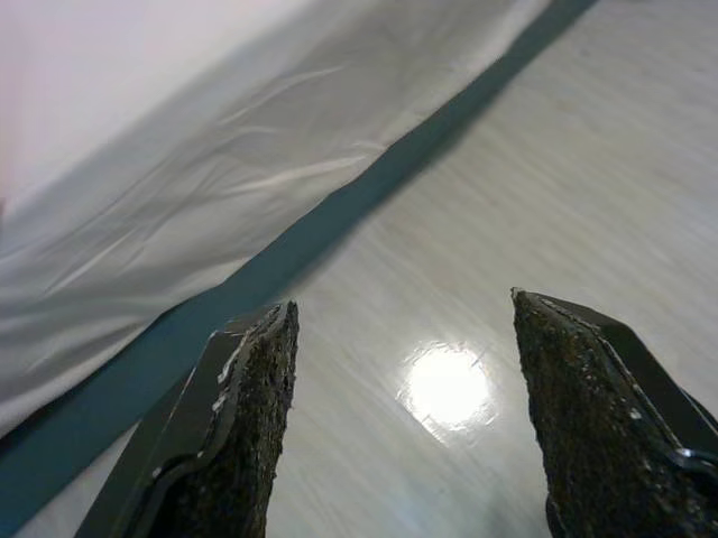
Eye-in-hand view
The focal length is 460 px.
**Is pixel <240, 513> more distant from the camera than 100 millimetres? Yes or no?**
No.

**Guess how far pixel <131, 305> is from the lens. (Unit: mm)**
It's about 406 millimetres away.

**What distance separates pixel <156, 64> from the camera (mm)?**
Maybe 304 millimetres.

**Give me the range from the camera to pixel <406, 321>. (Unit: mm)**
I'd estimate 685 millimetres.

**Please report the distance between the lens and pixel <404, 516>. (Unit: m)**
0.582 metres from the camera.

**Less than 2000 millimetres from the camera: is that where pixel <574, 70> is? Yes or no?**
Yes.

